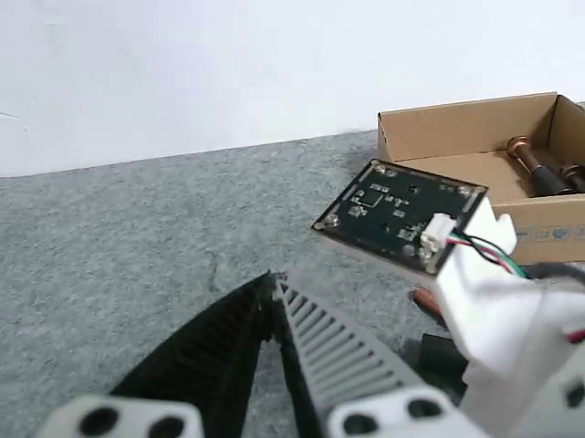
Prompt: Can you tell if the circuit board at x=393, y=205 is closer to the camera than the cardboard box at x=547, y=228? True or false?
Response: true

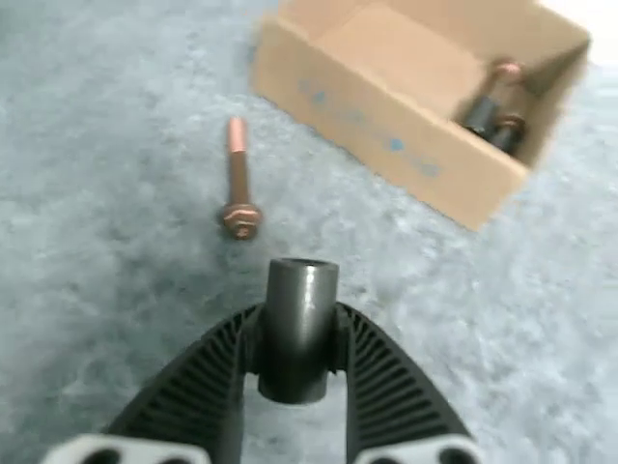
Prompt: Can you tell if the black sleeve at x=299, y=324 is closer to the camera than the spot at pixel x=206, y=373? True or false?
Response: false

